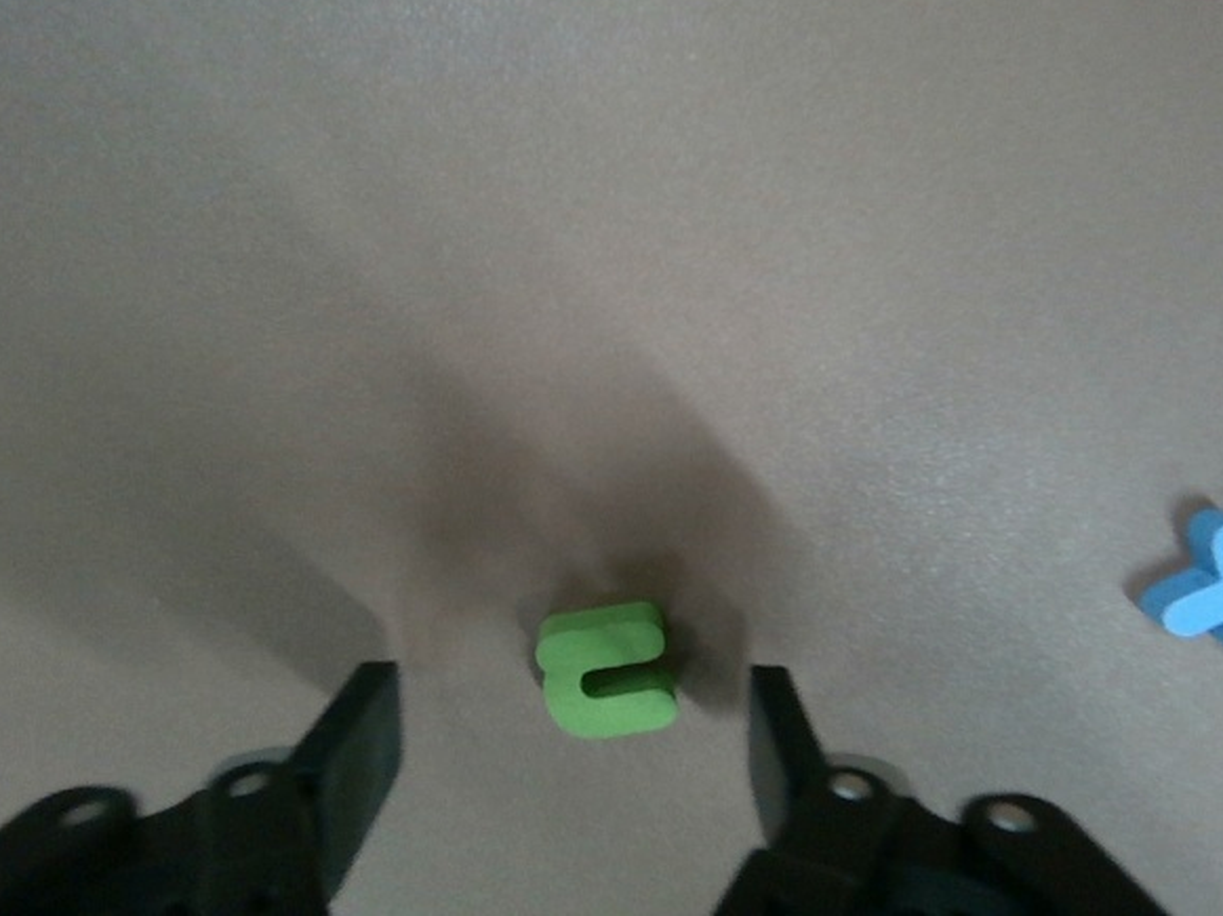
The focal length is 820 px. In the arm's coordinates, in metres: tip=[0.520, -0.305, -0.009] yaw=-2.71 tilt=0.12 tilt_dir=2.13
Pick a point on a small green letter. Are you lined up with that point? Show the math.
Small green letter: at (605, 670)
Spot straight below the gripper: (572, 728)
Gap right in the image ≈ 0.007 m
Gap up in the image ≈ 0.015 m
Image right, in the arm's axes = (cos(yaw), sin(yaw)) = (cos(-2.71), sin(-2.71)) = (-0.908, -0.418)
Image up, in the arm's axes = (-sin(yaw), cos(yaw)) = (0.418, -0.908)
Move = gap right · image right + gap up · image up = 0.007 · (-0.908, -0.418) + 0.015 · (0.418, -0.908) = (0.000, -0.017) m
Goal = tip + move = (0.520, -0.305) + (0.000, -0.017) = (0.520, -0.322) m
Distance to move = √(0.000² + (-0.017)²) = 0.017 m
Lined up (within 0.02 m)? 0.017 < 0.02, so yes
